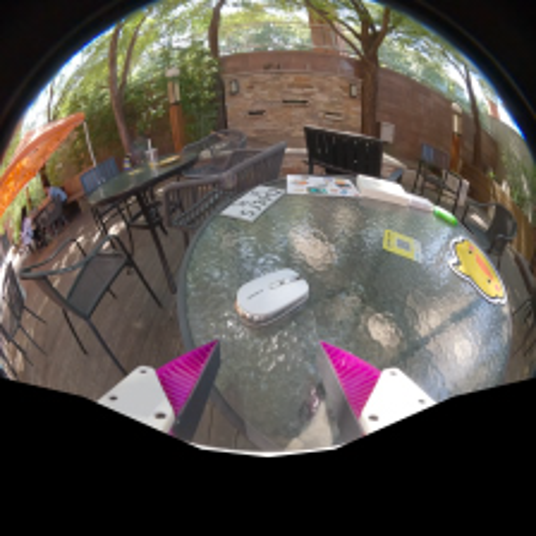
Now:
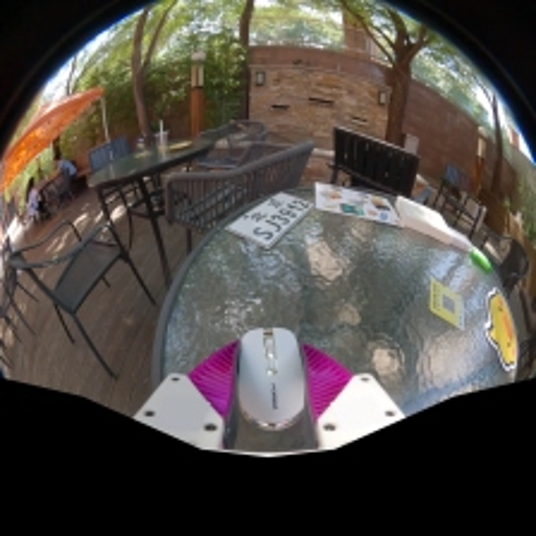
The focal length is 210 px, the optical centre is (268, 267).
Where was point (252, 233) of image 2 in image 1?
[239, 214]
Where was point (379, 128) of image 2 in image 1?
[353, 120]
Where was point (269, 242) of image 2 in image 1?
[252, 218]
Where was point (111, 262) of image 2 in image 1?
[118, 270]
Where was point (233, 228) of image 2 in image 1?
[224, 213]
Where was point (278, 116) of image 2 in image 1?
[255, 121]
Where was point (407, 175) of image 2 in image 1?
[374, 159]
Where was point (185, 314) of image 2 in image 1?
[198, 265]
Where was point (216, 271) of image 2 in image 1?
[217, 239]
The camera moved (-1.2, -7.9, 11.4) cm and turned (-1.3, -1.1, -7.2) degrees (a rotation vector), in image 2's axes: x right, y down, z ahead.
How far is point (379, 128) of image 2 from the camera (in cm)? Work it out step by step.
In image 1: (353, 120)
Lens distortion: too large to triangulate
Estimated depth ≈ 284.3 cm
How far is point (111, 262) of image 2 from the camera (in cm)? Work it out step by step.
In image 1: (118, 270)
Lens distortion: too large to triangulate
Estimated depth ≈ 74.1 cm
